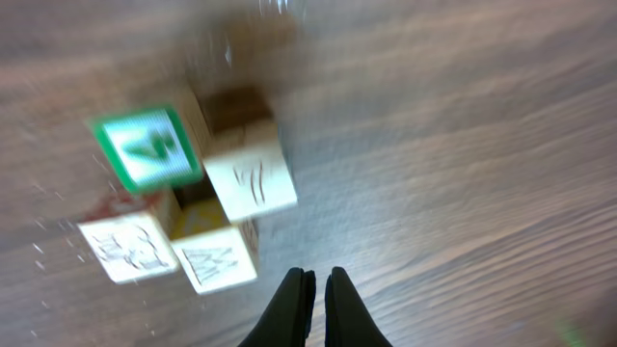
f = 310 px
how wide is the teal cube, more than 1.5 centimetres? Write 1 for yes and 0 for no. -> 1
For this image, determine the depth of the teal cube. (in cm) A rough figure will do. Spell it out. -> eleven centimetres
